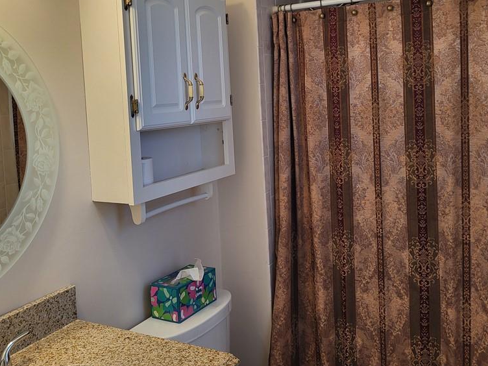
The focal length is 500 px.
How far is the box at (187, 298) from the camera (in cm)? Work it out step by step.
Edge pixels: (149, 295), (216, 295)
Actual size ≈ 24.1 cm
Apparent size = 216 − 149 = 67 px
Depth = focal length × actual size ÷ apparent size = 500 × 24.1 ÷ 67 = 179.9 cm
